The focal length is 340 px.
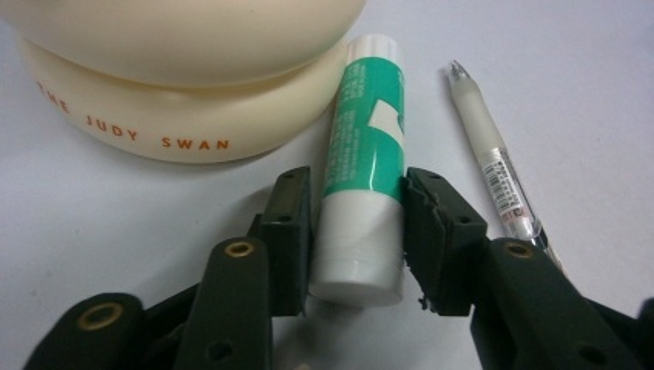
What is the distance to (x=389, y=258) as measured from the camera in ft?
0.257

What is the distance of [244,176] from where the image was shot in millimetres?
113

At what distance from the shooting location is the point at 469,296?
74 mm

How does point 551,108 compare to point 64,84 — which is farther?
point 551,108

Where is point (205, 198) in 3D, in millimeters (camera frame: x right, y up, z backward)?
(-39, -4, -107)

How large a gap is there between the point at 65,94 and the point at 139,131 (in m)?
0.020

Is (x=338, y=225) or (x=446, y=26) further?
(x=446, y=26)

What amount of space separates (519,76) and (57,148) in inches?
8.05

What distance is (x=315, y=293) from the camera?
9.2cm

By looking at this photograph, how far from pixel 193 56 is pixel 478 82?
143 mm

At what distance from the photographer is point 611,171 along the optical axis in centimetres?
15.4

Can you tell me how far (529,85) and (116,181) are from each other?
0.192 metres

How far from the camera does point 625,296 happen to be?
12.2 cm

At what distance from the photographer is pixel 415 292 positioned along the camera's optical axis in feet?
0.348

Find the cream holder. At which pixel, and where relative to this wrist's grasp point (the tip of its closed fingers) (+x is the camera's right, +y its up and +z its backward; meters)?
[165, 70], offset (-0.044, 0.032, 0.043)

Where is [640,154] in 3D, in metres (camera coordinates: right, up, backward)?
(0.156, 0.015, -0.165)

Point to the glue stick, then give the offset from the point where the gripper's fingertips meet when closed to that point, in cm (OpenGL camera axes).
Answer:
(366, 165), offset (0.1, 1.3, 2.7)

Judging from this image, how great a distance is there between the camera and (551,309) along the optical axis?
0.172ft

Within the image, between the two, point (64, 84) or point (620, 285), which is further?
point (620, 285)
